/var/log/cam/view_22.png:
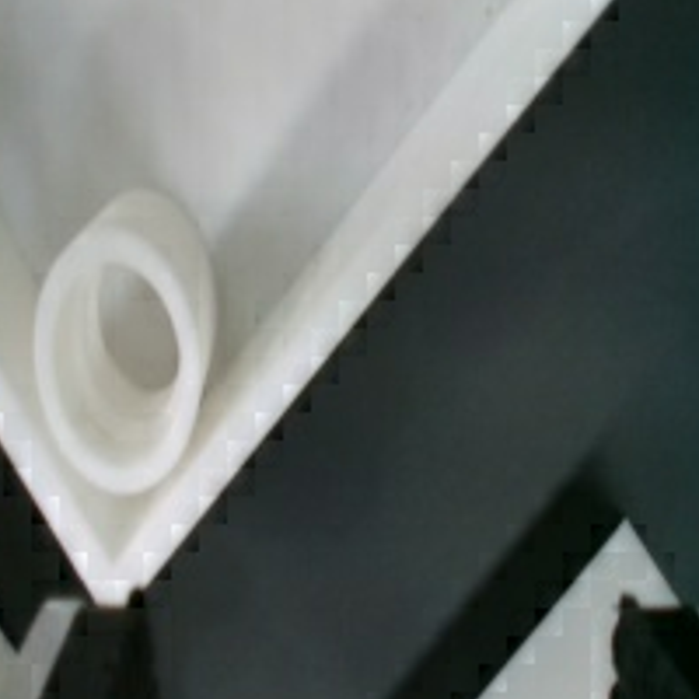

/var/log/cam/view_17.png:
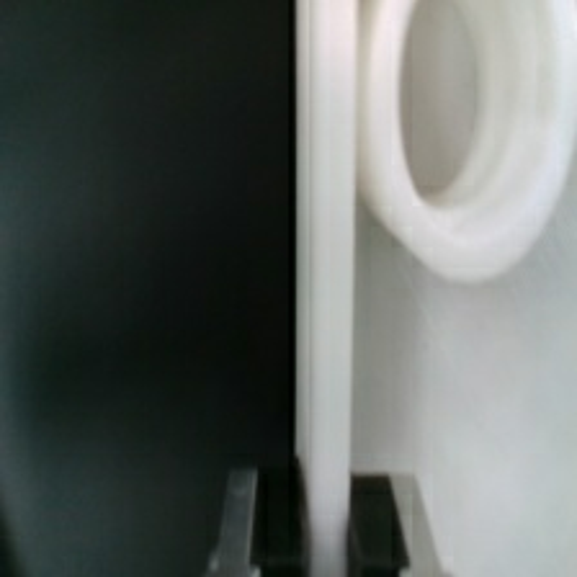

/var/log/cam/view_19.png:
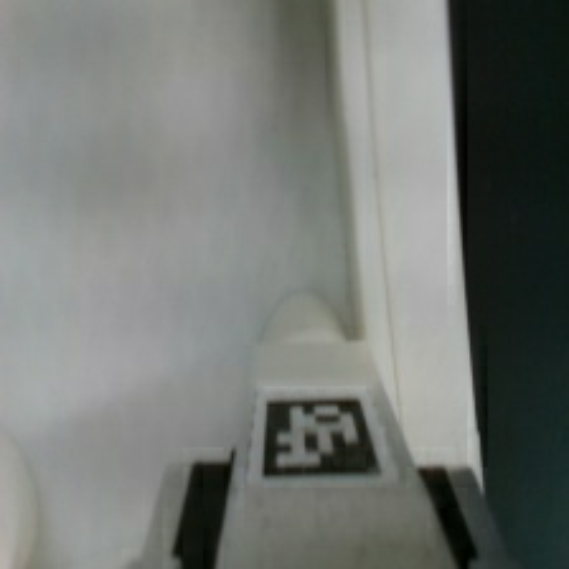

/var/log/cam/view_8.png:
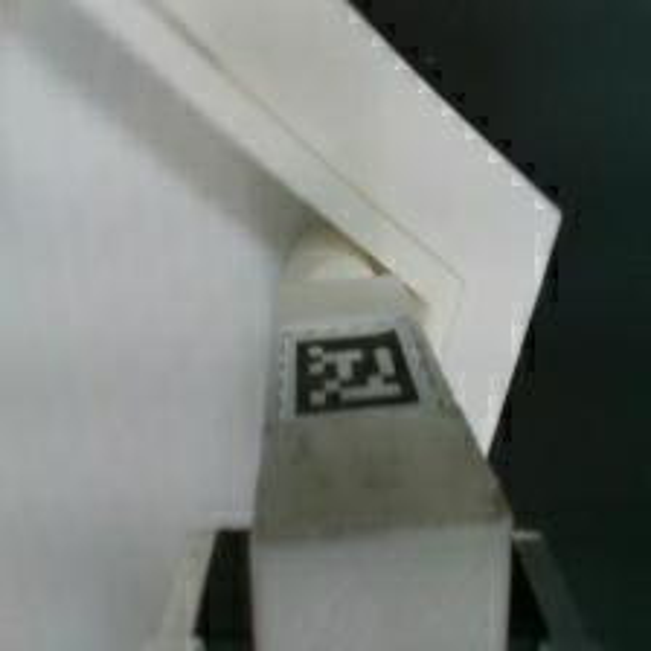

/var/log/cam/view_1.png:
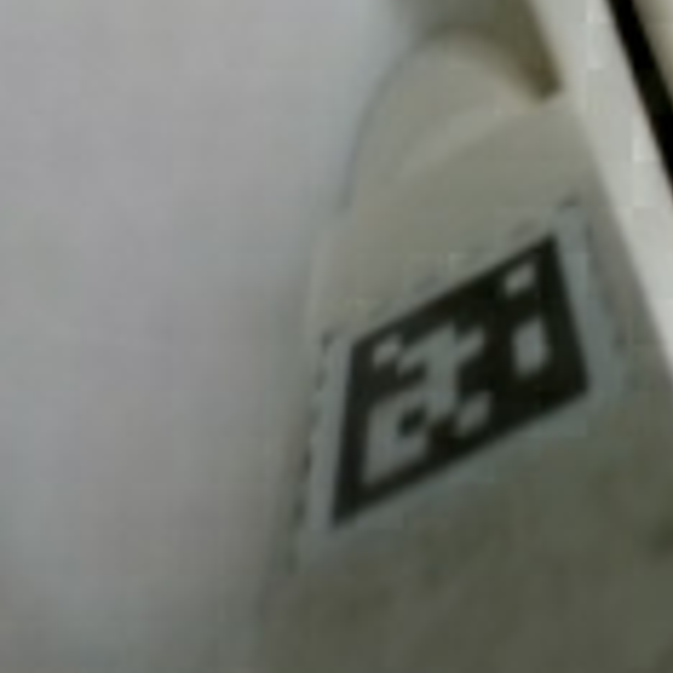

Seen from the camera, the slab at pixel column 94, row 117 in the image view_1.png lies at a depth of 5 inches.
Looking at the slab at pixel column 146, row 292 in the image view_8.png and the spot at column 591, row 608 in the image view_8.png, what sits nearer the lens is the slab at pixel column 146, row 292 in the image view_8.png.
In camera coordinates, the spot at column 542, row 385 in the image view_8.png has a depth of 7 inches.
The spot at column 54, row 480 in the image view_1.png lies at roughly 6 inches from the camera.
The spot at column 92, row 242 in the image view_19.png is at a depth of 5 inches.
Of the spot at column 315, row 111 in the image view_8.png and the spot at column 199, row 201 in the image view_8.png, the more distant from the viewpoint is the spot at column 199, row 201 in the image view_8.png.
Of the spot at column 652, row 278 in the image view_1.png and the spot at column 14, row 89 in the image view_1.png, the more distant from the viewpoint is the spot at column 14, row 89 in the image view_1.png.
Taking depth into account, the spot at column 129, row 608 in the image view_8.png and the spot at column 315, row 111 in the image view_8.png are 5 inches apart.
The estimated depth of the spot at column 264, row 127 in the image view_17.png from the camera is 4 inches.
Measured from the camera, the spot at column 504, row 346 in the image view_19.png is 6 inches away.
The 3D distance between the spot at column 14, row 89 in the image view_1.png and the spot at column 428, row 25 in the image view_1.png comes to 2 inches.
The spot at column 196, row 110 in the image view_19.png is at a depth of 5 inches.
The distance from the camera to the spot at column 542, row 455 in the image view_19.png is 6 inches.
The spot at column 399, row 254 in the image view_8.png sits 5 inches from the camera.
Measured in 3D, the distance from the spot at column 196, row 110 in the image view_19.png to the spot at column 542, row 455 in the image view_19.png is 5 inches.
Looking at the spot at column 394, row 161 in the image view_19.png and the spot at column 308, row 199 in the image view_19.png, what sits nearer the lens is the spot at column 394, row 161 in the image view_19.png.
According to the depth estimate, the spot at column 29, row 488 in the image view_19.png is 6 inches from the camera.
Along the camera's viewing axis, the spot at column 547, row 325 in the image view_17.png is 4 inches out.
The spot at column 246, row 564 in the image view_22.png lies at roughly 7 inches from the camera.
